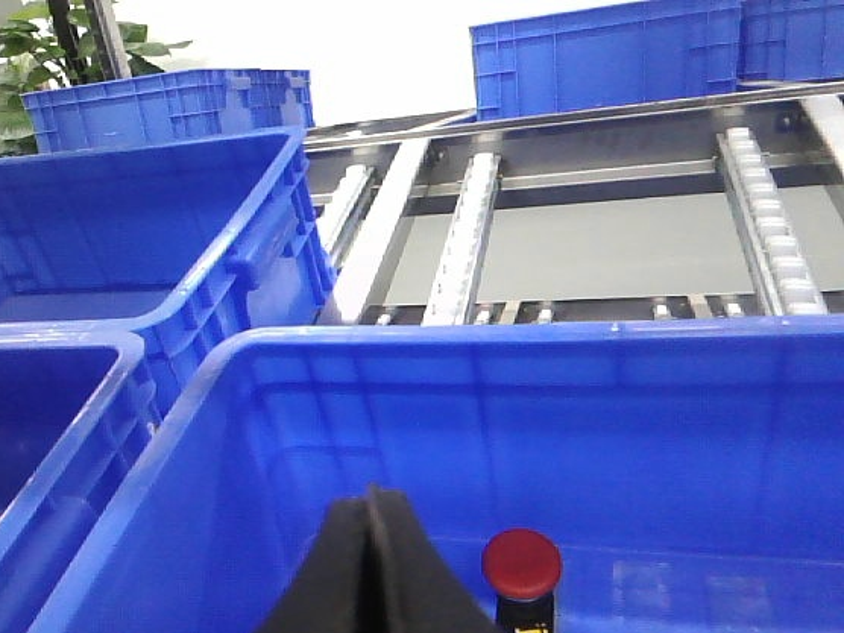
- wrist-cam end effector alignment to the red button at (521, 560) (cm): right by 7.8, down by 15.0
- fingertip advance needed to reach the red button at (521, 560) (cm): 19.9
